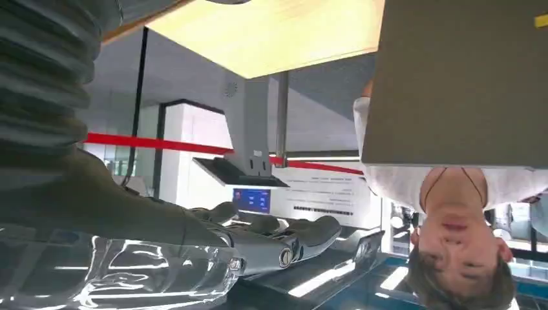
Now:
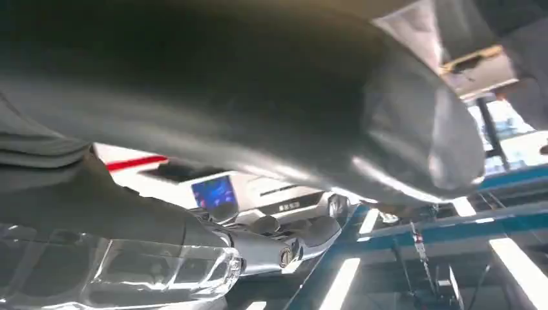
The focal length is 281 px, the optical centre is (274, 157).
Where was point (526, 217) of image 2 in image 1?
out of view
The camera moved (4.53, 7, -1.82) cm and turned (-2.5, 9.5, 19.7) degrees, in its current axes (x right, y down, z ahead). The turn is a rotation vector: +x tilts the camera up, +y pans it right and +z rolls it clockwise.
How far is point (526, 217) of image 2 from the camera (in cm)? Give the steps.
Match in image 1: out of view, so can't triangulate
Depth ≈ 319.2 cm
